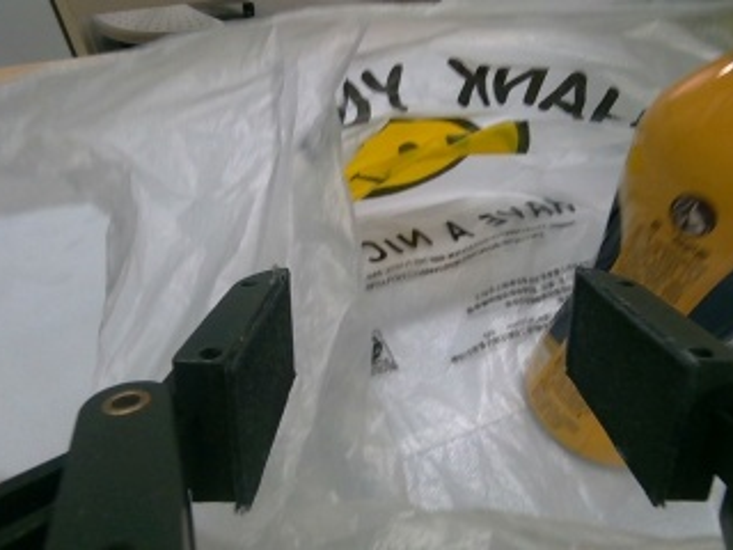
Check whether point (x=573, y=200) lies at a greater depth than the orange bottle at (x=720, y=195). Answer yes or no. yes
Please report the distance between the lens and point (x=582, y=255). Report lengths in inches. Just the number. 10.1
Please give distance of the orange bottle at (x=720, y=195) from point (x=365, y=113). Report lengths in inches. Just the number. 5.7
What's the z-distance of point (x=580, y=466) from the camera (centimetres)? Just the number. 18.2
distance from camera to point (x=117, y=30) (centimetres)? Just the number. 163.9
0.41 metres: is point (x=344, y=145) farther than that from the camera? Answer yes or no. no
